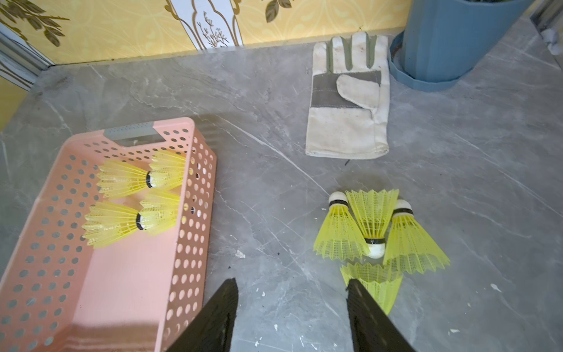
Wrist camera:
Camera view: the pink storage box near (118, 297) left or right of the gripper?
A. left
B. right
A.
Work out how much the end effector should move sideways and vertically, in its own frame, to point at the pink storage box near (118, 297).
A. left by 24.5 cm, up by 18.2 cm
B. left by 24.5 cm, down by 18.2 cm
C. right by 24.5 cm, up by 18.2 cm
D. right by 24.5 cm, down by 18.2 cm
B.
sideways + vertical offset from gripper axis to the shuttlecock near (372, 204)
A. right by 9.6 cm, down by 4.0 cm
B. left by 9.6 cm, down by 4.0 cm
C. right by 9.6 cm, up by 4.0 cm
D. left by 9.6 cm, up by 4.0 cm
A.
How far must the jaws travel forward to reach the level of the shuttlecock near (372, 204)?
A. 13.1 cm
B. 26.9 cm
A.
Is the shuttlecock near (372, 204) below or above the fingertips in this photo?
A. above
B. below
A.
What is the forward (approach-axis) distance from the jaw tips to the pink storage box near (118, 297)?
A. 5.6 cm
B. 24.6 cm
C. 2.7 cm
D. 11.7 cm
D.
